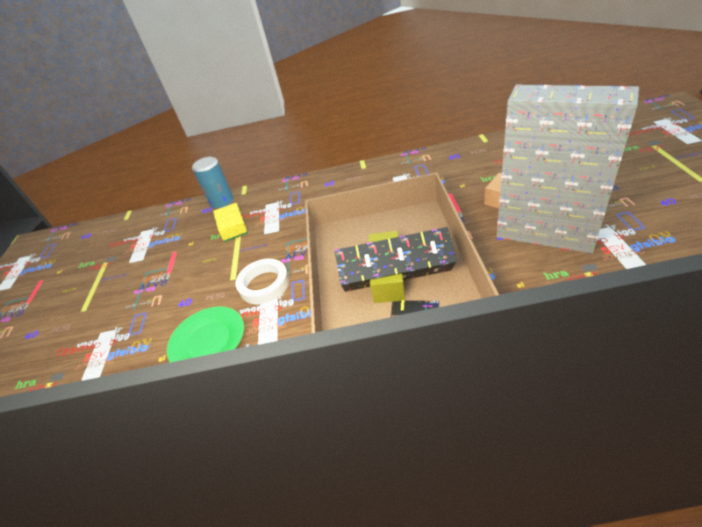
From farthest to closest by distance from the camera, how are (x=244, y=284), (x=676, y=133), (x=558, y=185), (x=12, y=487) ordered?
(x=676, y=133), (x=244, y=284), (x=558, y=185), (x=12, y=487)

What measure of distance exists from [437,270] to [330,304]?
212 mm

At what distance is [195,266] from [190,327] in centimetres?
19.4

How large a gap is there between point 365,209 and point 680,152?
72.8 cm

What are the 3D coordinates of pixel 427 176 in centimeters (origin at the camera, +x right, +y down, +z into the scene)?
(17.0, -19.4, 93.2)

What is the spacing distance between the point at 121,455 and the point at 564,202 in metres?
0.780

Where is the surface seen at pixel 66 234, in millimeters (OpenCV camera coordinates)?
(-787, -81, 1163)

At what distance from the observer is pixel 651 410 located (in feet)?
2.058

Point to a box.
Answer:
[562, 162]

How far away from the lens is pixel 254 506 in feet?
2.283

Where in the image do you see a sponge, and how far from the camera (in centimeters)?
[230, 222], 99.7 centimeters

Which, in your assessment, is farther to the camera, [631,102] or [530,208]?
[530,208]

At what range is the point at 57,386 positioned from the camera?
17.73 inches

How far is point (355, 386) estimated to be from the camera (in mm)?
486

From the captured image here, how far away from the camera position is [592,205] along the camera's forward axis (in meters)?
0.720

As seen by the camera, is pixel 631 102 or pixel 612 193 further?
pixel 612 193

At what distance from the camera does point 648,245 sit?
2.548 feet

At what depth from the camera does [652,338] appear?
19.38 inches

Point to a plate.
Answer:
(205, 334)

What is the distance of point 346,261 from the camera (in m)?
0.765
